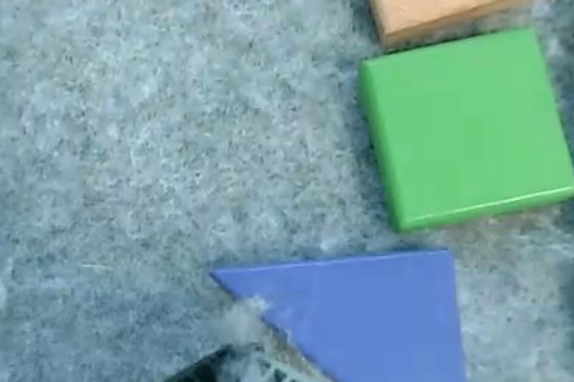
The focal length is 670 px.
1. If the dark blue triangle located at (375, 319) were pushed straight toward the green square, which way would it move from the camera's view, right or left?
Right.
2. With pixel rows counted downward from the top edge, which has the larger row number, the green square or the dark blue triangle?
The dark blue triangle.
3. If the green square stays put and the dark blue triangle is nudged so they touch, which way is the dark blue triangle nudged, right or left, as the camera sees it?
Right.
